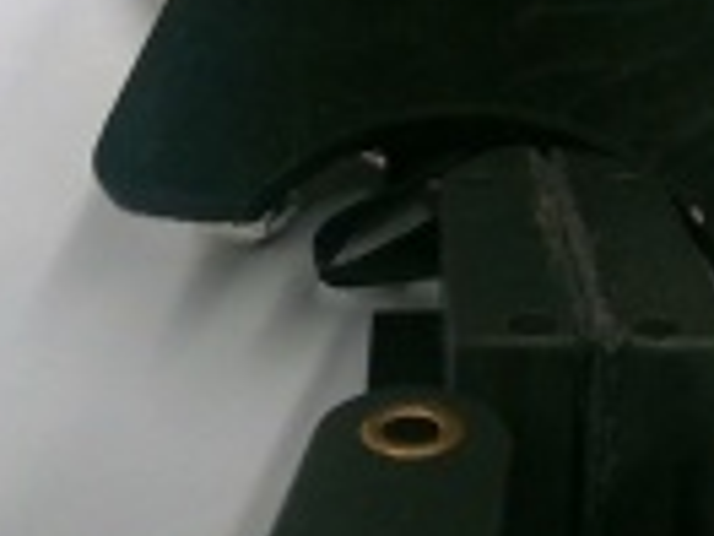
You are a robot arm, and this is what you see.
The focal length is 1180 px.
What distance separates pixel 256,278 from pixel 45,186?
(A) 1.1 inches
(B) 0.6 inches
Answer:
A
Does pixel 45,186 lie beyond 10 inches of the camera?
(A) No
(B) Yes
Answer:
A
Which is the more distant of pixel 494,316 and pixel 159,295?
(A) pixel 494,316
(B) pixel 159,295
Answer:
B
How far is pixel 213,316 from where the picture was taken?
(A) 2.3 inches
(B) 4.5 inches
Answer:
B
